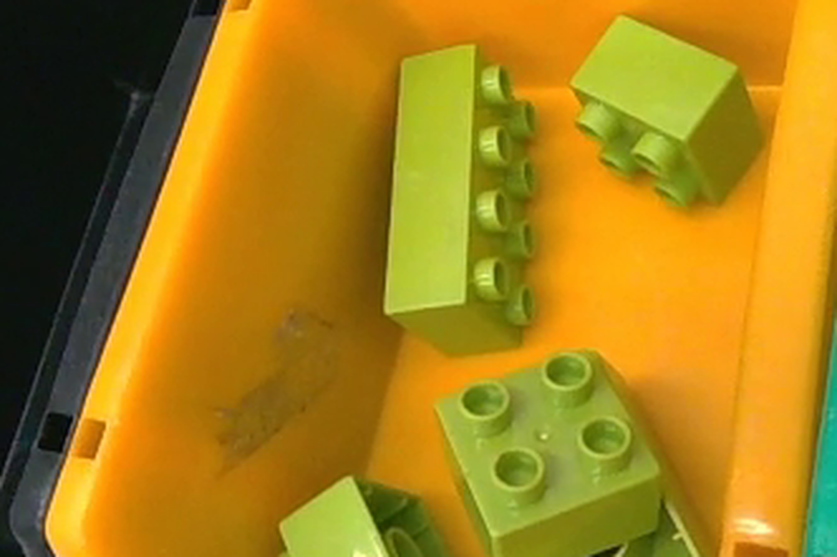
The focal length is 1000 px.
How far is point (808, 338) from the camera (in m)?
0.128
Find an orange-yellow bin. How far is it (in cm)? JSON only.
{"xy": [255, 381], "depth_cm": 19.7}
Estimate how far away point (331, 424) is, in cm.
22.0
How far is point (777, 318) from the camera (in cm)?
13.1
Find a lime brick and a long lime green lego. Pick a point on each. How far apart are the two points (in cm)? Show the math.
Lime brick: pixel (669, 112), depth ~ 19.9 cm
Long lime green lego: pixel (462, 172), depth ~ 21.3 cm
Gap across the image ~ 4.3 cm
Depth gap = 21.3 - 19.9 = 1.4 cm
Straight-line distance = sqrt(gap across the image**2 + depth gap**2) = sqrt(4.3**2 + 1.4**2) = 4.5 cm
